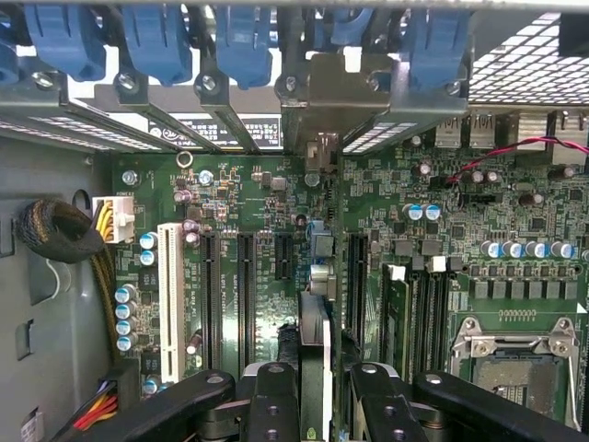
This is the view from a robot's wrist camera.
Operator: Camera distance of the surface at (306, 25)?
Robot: 8.3 cm
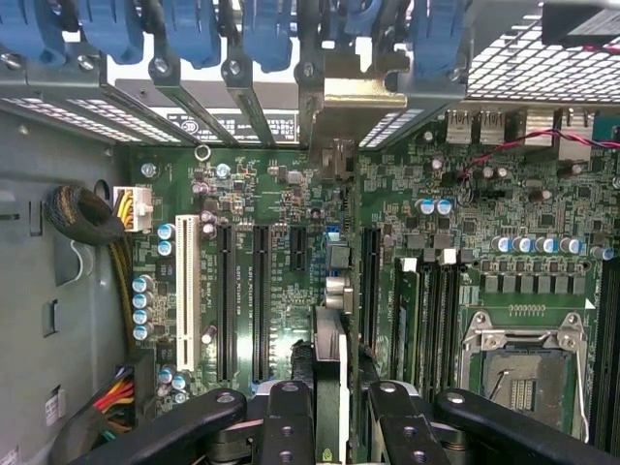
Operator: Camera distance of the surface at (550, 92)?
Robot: 16.6 cm
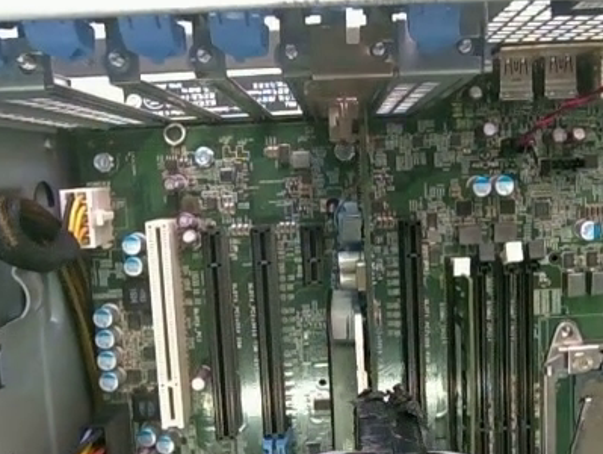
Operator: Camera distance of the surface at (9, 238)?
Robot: 19.5 cm
